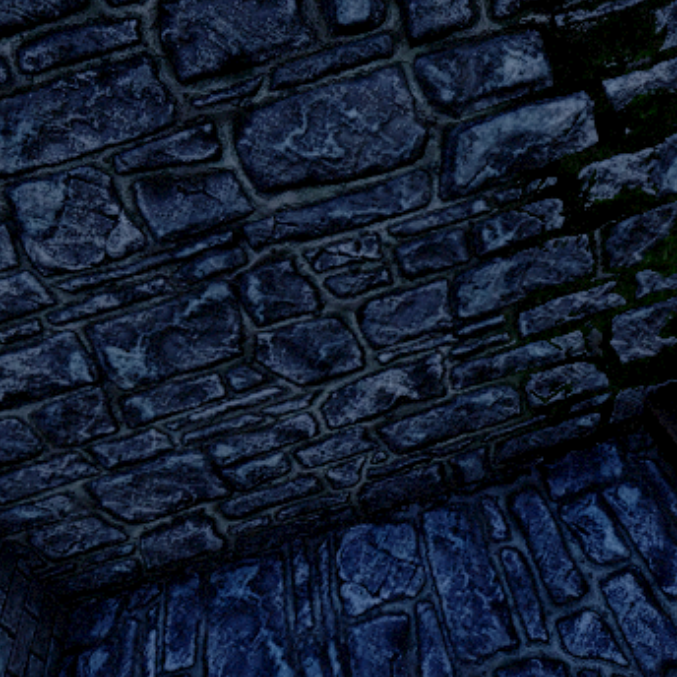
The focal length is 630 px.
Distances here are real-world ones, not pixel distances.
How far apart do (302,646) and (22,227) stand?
10.4ft

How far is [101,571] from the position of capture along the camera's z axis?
192 inches

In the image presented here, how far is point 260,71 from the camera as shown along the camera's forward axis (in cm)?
271

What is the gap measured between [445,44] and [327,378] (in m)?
2.10

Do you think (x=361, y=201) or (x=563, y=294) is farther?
(x=563, y=294)

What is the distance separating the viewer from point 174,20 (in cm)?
251

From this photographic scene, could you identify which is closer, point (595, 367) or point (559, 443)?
point (595, 367)

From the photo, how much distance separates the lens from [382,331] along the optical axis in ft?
12.5

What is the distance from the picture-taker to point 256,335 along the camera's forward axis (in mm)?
3689

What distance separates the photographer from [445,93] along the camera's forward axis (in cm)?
291

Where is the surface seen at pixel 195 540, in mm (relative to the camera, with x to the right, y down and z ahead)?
(-1036, 1408, 4814)

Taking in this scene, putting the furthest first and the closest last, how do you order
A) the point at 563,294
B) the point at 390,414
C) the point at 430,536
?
the point at 430,536, the point at 390,414, the point at 563,294

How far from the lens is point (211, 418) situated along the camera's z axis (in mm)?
4058

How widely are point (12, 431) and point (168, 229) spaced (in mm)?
1707

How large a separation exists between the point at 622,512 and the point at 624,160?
2.41 metres

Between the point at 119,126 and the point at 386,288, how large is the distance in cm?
168

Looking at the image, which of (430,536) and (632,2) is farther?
(430,536)

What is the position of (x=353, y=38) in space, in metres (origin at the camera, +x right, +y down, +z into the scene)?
(0.07, -1.36, 2.67)

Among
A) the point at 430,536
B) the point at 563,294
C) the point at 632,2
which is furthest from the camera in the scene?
the point at 430,536

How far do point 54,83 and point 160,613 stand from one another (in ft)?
12.5

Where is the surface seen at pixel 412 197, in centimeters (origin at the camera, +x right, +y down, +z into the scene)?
(39, -76, 325)

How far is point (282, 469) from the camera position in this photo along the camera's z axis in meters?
4.47

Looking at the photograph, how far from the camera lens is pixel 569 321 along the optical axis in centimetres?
400
